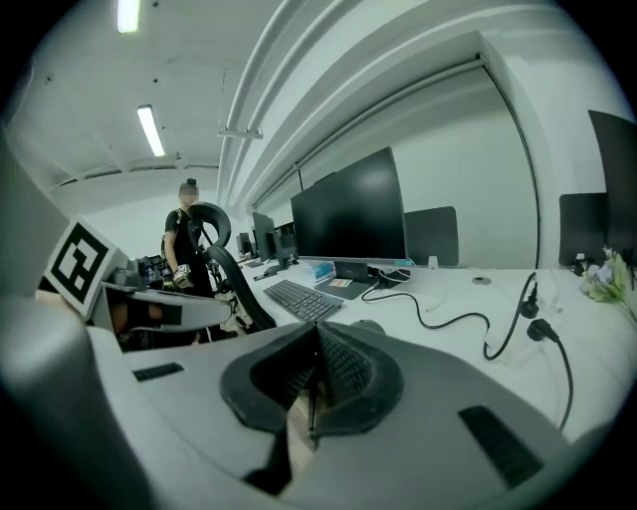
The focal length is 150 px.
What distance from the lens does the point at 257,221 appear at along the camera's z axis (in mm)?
933

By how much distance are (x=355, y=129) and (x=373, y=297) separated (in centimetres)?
115.7

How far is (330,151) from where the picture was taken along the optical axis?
1.167m

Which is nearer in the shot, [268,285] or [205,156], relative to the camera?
[268,285]

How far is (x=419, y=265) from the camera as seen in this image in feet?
1.948

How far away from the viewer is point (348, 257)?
521 millimetres

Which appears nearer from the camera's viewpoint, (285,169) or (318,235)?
(318,235)

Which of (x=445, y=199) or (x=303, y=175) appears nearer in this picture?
(x=445, y=199)

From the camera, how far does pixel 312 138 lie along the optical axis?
3.726ft

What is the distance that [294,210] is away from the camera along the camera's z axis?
0.750 m

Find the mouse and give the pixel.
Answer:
[368,326]

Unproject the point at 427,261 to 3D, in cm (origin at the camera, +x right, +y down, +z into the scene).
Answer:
(47.2, 4.9, 56.3)

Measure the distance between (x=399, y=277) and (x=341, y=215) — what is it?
12.37 inches

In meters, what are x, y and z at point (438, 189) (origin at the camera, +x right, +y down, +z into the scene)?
(0.657, -0.328, 0.658)

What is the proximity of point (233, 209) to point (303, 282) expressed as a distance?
335.3cm

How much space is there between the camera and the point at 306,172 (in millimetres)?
1490

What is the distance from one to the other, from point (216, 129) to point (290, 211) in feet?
7.664

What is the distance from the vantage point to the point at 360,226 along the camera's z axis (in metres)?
0.461
